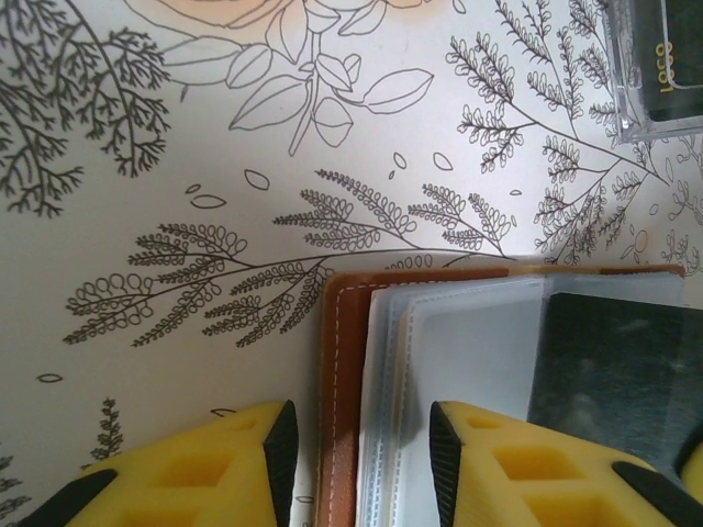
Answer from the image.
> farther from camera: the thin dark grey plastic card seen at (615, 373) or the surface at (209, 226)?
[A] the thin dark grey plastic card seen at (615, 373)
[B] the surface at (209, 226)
A
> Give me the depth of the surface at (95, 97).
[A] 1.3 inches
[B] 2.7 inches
B
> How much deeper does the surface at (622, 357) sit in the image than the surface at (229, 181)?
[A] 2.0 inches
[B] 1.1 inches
B
